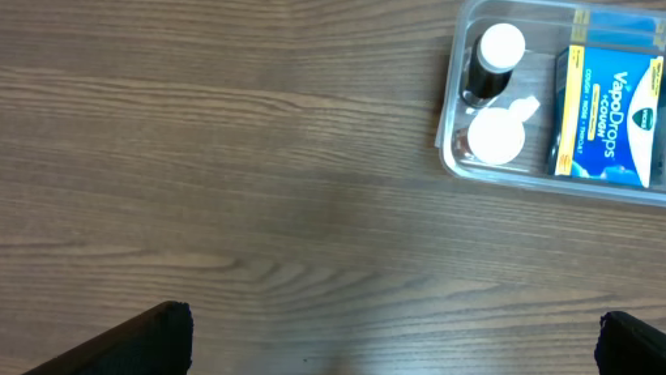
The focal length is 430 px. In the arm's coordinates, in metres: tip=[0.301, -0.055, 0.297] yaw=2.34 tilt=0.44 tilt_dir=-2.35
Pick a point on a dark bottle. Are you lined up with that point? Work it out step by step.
Dark bottle: at (498, 52)
Spot straight below the gripper: (394, 206)
Error right in the image ≈ 0.068 m
Error up in the image ≈ 0.114 m
Image right, in the arm's axes = (cos(yaw), sin(yaw)) = (cos(2.34), sin(2.34)) = (-0.696, 0.718)
Image up, in the arm's axes = (-sin(yaw), cos(yaw)) = (-0.718, -0.696)
Move = error right * image right + error up * image up = 0.068 * (-0.696, 0.718) + 0.114 * (-0.718, -0.696) = (-0.129, -0.031) m
Goal = tip + move = (0.301, -0.055) + (-0.129, -0.031) = (0.172, -0.086) m
Distance to move = sqrt((-0.129)^2 + (-0.031)^2) = 0.133 m
Lined up (within 0.02 m)? 0.133 >= 0.02, so no
